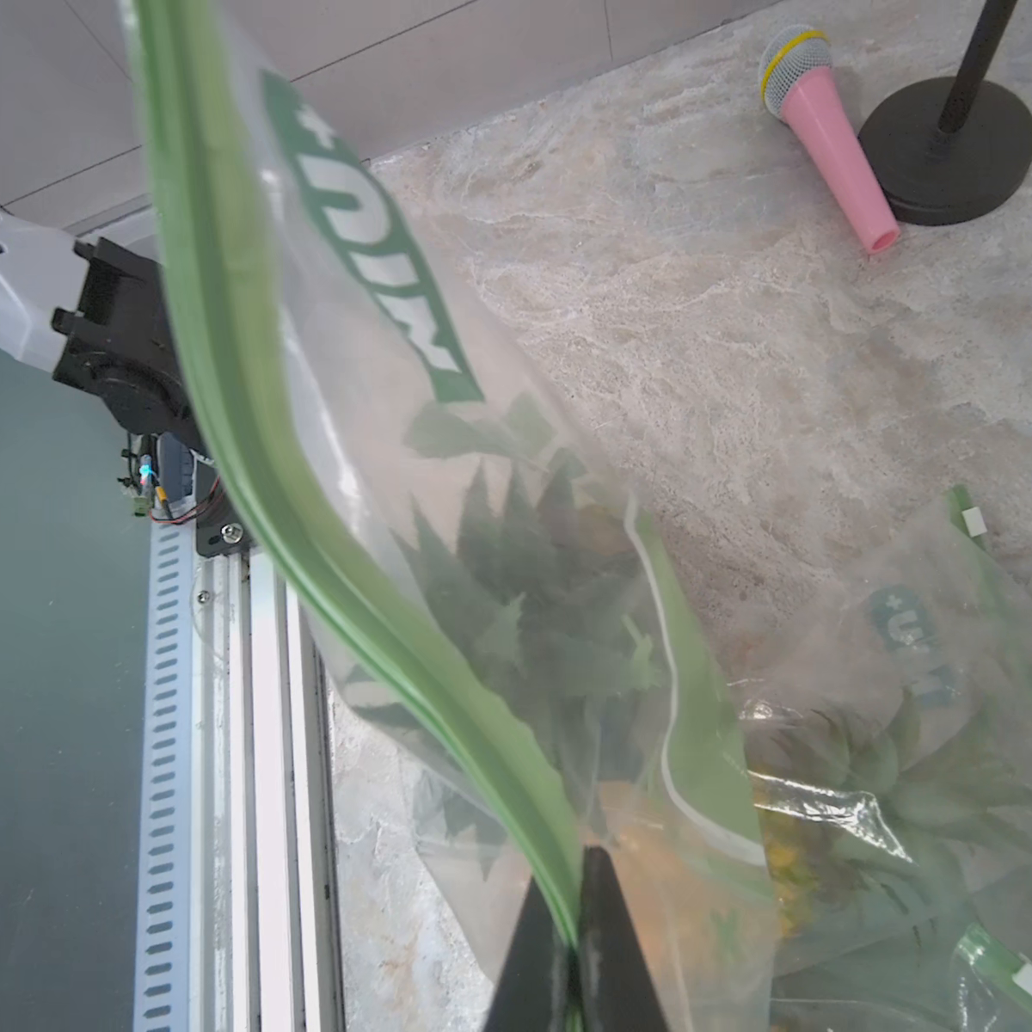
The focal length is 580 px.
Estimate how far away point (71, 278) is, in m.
0.341
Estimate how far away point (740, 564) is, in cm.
37.2
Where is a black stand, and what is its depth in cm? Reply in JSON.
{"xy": [945, 138], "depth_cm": 41.4}
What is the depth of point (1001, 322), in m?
0.383
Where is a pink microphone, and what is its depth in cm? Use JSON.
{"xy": [795, 88], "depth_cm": 42.8}
